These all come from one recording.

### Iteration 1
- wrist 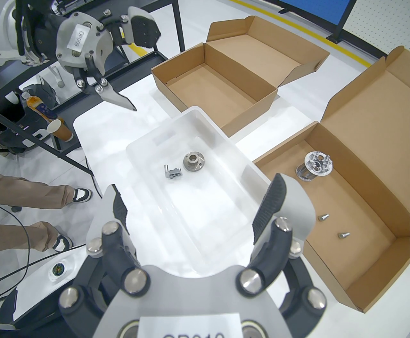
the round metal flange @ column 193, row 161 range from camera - 15.3 inches
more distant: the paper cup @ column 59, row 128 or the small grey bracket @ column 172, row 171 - the paper cup

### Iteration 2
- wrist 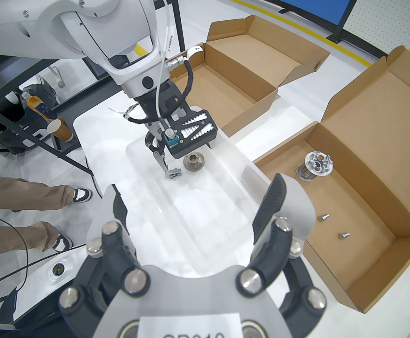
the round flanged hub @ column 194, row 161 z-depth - 15.2 inches
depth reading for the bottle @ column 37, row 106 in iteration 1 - 26.7 inches
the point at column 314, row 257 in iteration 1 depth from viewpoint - 10.3 inches
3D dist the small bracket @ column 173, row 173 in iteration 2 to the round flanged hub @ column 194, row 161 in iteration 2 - 2.3 inches
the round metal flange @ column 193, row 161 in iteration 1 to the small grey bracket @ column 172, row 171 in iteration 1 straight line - 2.2 inches
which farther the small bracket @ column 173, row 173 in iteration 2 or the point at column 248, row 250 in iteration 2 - the small bracket @ column 173, row 173 in iteration 2
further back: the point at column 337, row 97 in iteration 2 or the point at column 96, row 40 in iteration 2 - the point at column 337, row 97 in iteration 2
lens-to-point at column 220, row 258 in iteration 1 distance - 12.5 inches
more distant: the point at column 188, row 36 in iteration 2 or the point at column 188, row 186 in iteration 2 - the point at column 188, row 36 in iteration 2
